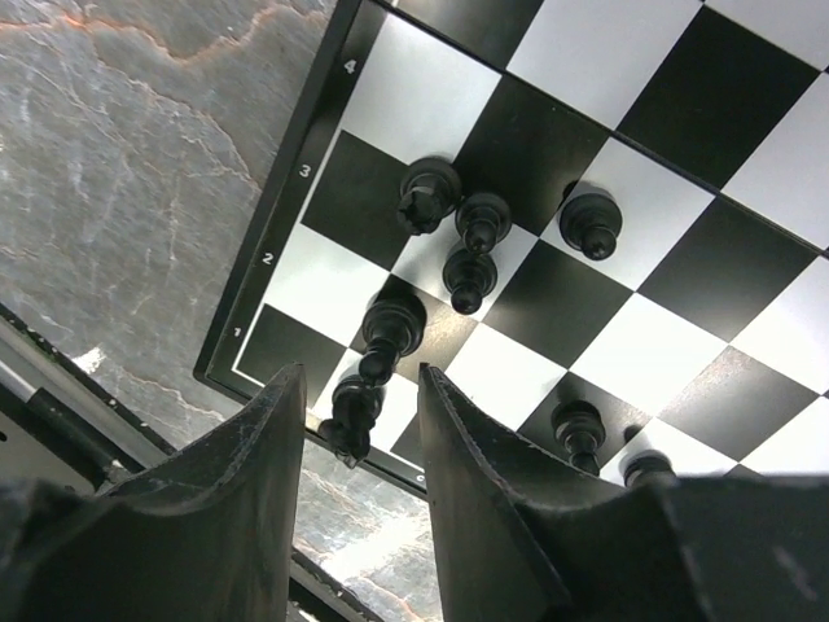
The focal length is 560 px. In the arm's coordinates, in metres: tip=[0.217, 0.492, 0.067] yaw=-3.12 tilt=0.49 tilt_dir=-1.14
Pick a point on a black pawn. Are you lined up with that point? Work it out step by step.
Black pawn: pixel (590, 213)
Going straight down, the gripper lands at: (363, 369)
Offset right in the image ≈ 0.056 m
Offset up in the image ≈ 0.041 m
Image right, in the arm's axes = (cos(yaw), sin(yaw)) = (cos(-3.12), sin(-3.12)) = (-1.000, -0.022)
Image up, in the arm's axes = (-sin(yaw), cos(yaw)) = (0.022, -1.000)
Move = offset right × image right + offset up × image up = 0.056 × (-1.000, -0.022) + 0.041 × (0.022, -1.000) = (-0.055, -0.042) m
Goal = tip + move = (0.217, 0.492) + (-0.055, -0.042) = (0.162, 0.450) m
Length of the move = √((-0.055)² + (-0.042)²) = 0.069 m
Lined up (within 0.02 m)? 0.069 ≥ 0.02, so no
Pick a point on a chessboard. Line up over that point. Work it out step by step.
Chessboard: pixel (727, 109)
Going straight down, the gripper lands at: (363, 369)
Offset right in the image ≈ 0.085 m
Offset up in the image ≈ 0.066 m
Image right, in the arm's axes = (cos(yaw), sin(yaw)) = (cos(-3.12), sin(-3.12)) = (-1.000, -0.022)
Image up, in the arm's axes = (-sin(yaw), cos(yaw)) = (0.022, -1.000)
Move = offset right × image right + offset up × image up = 0.085 × (-1.000, -0.022) + 0.066 × (0.022, -1.000) = (-0.084, -0.068) m
Goal = tip + move = (0.217, 0.492) + (-0.084, -0.068) = (0.133, 0.424) m
Length of the move = √((-0.084)² + (-0.068)²) = 0.108 m
Lined up to begin with (within 0.02 m)? 0.108 ≥ 0.02, so no
